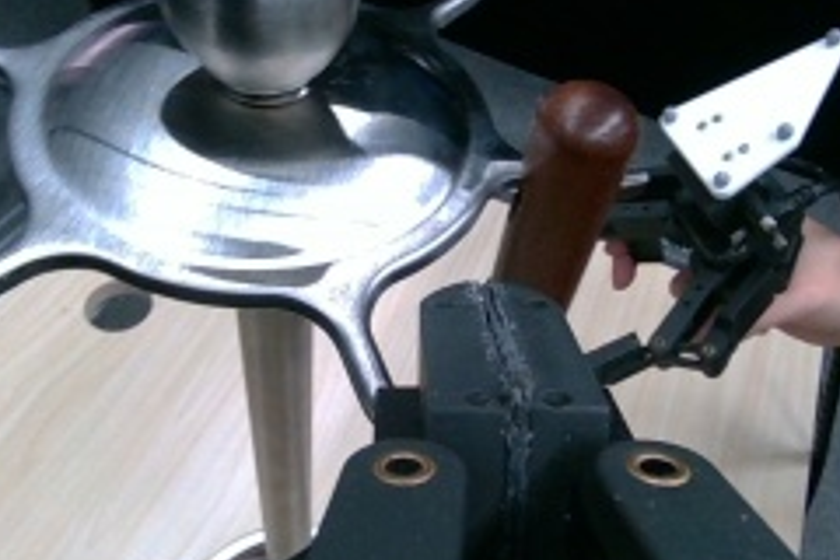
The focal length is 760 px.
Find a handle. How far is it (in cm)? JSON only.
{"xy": [582, 134], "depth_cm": 12.8}
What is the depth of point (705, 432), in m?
0.56
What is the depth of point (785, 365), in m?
0.61
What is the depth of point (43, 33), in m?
1.83
